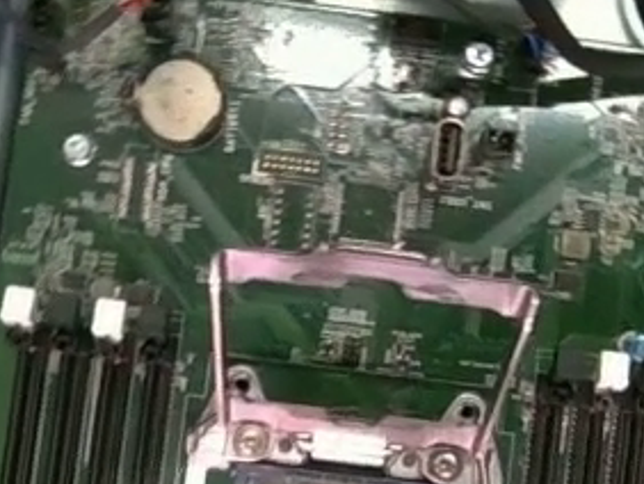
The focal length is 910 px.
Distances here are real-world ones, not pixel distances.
The distance of the spot at pixel (176, 99) from the spot at pixel (533, 414) is about 11.5 cm.
The spot at pixel (35, 352) is at a depth of 21.6 cm.
As far as I can tell, the spot at pixel (176, 99) is 22.2 cm from the camera.
The spot at pixel (377, 366) sits 21.9 cm from the camera.
The photo places the spot at pixel (553, 396) at a depth of 21.0 cm.
The distance from the camera to the spot at pixel (601, 151) comes out to 22.5 cm.
As far as I can tell, the spot at pixel (533, 414) is 21.6 cm from the camera.
